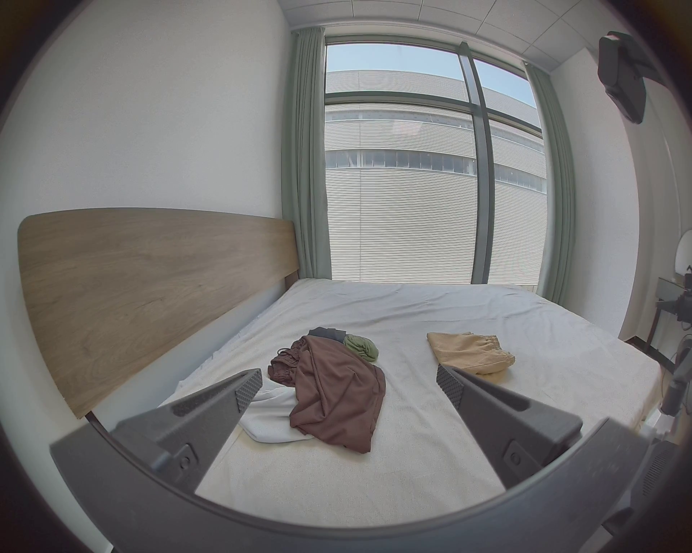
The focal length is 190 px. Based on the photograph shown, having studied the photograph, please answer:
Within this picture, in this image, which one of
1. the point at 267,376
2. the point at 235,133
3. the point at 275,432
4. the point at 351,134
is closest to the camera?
the point at 275,432

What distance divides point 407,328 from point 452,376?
2.397 feet

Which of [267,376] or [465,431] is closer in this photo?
[465,431]

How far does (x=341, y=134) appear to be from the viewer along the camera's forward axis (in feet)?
4.480

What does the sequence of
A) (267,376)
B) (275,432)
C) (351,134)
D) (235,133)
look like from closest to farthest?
(275,432) < (267,376) < (235,133) < (351,134)

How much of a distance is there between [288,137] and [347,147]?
496 mm

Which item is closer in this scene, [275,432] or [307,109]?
[275,432]

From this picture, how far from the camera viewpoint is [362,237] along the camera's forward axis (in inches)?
60.73

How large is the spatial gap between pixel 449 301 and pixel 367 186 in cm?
108.2

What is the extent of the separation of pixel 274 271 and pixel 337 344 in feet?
2.313

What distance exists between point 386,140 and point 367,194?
0.512m

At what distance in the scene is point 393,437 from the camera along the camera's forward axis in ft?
1.011

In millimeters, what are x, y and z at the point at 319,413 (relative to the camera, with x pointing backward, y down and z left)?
(-335, 283, 55)

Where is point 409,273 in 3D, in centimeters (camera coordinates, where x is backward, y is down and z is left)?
(-158.5, -3.2, -55.8)

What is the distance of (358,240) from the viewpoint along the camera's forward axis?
1.549 m

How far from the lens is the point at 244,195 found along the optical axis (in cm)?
87.4

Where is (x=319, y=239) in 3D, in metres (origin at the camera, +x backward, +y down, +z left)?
(-1.428, -0.291, 0.206)

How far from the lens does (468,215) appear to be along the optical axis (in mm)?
1435

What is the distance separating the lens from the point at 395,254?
1556 millimetres

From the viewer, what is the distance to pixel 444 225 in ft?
4.821

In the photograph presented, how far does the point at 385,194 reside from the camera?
145.1 centimetres

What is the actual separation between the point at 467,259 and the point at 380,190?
996mm
